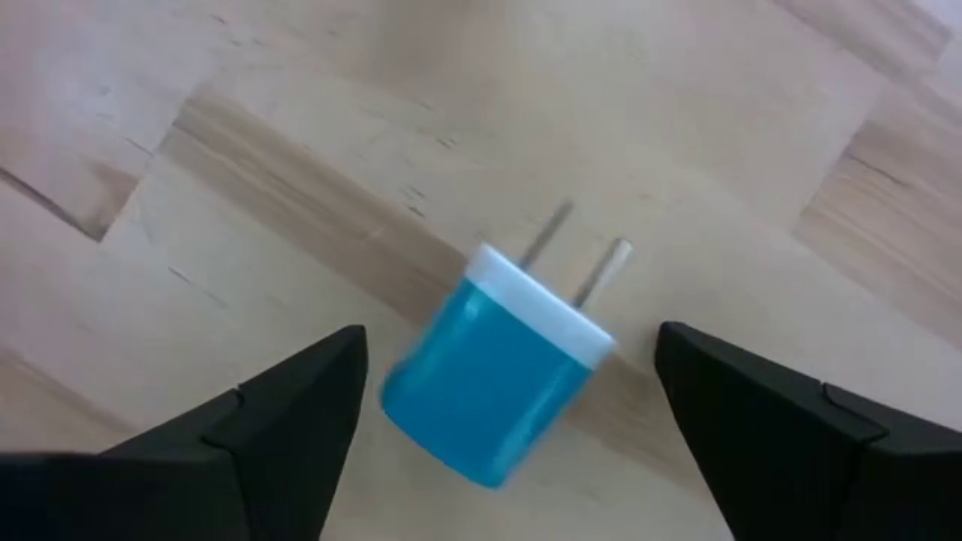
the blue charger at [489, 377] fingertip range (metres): 0.020
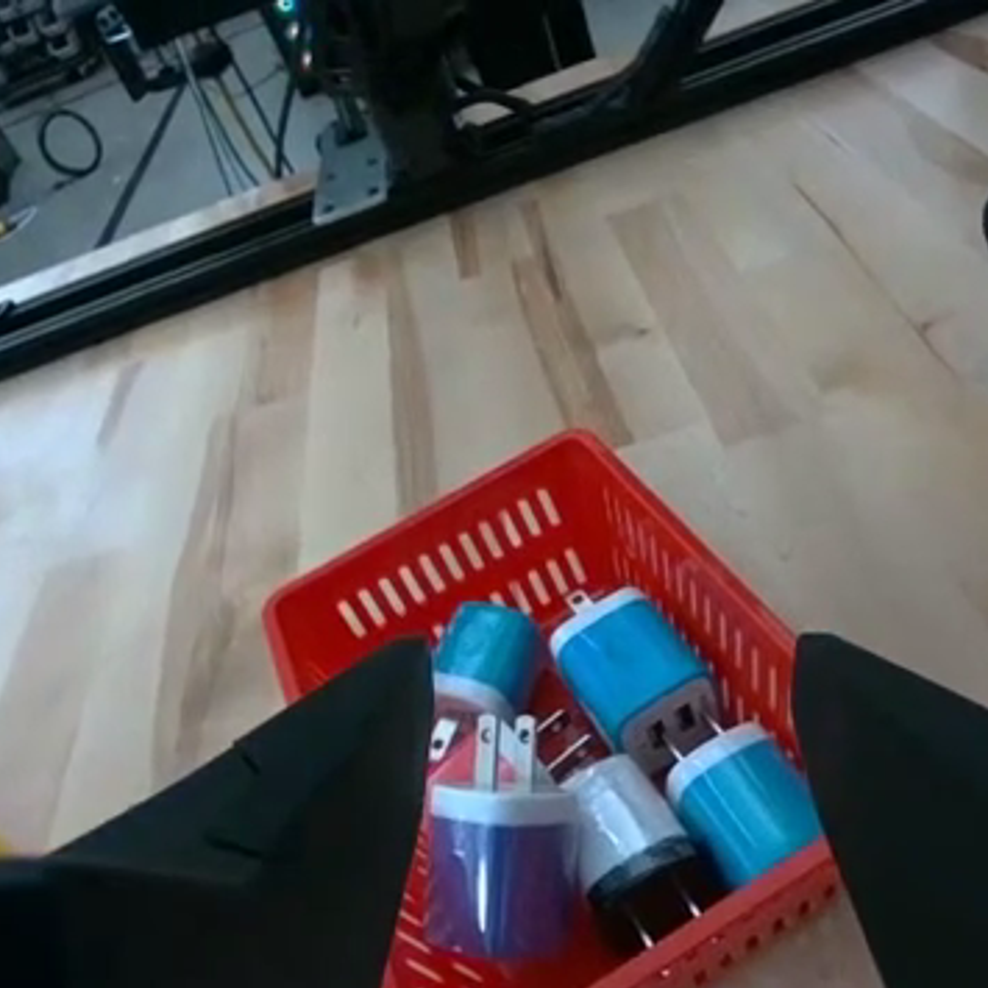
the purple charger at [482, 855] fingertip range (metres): 0.101
